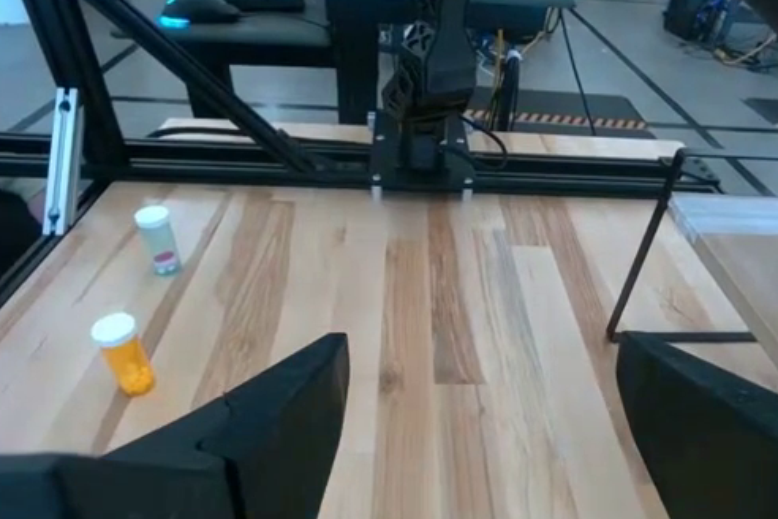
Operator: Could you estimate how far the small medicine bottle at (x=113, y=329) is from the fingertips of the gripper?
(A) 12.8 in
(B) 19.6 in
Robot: A
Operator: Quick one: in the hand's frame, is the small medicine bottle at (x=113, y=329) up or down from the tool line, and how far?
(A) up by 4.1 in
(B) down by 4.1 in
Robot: B
